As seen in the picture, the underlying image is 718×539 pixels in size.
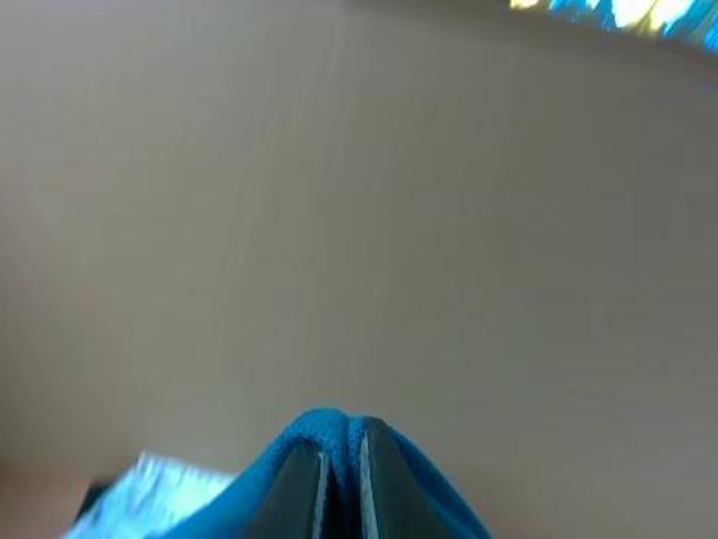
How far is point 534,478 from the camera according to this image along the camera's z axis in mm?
680

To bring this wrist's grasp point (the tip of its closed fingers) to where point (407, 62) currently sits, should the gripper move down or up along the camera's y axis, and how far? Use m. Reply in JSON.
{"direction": "up", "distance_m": 0.228}

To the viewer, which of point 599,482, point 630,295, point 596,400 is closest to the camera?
point 630,295

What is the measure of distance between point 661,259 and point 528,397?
0.23 meters

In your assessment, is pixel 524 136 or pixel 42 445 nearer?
pixel 524 136

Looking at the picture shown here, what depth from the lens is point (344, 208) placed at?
20.80 inches

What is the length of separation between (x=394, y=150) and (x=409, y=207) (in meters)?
0.06

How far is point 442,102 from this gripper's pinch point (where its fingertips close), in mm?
428

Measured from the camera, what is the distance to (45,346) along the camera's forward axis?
672 mm

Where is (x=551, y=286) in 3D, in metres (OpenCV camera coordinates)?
(0.213, 0.019, 0.539)

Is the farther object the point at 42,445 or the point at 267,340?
the point at 42,445

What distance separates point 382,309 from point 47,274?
433 mm

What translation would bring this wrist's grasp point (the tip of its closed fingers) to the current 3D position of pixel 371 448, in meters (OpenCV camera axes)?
(0.005, -0.005, -0.017)

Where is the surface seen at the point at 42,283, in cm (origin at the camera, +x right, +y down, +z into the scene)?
(-41.3, 1.8, 62.3)

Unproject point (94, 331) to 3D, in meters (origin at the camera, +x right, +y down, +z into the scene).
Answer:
(-0.358, 0.084, 0.649)

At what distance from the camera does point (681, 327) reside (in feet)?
1.78

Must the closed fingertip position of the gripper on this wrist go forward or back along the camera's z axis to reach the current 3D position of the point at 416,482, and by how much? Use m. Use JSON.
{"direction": "back", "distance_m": 0.027}

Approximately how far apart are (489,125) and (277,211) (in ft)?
0.79

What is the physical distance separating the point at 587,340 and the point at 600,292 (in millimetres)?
64

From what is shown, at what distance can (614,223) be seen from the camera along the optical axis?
49.9cm

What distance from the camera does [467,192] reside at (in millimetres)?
503

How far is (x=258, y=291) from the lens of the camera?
1.935 ft

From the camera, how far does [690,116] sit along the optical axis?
44.5 cm

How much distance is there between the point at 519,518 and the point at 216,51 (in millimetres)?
743

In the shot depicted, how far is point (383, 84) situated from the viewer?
1.530ft

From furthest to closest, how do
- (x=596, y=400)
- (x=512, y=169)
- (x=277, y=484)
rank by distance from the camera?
1. (x=596, y=400)
2. (x=512, y=169)
3. (x=277, y=484)

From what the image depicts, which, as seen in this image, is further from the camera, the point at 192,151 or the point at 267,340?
the point at 267,340
